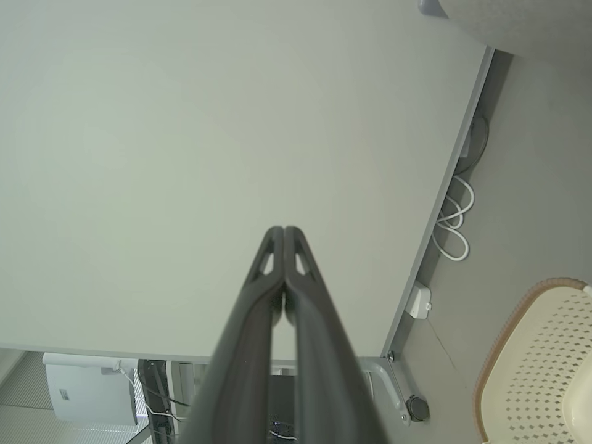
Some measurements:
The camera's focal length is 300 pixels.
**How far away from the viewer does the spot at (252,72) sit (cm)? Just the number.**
56.8

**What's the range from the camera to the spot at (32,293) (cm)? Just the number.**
74.2

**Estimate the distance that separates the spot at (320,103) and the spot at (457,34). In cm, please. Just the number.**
29.1

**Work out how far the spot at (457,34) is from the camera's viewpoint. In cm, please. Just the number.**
57.3

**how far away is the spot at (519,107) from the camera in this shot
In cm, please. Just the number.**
60.0

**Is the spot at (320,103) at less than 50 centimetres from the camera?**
nope

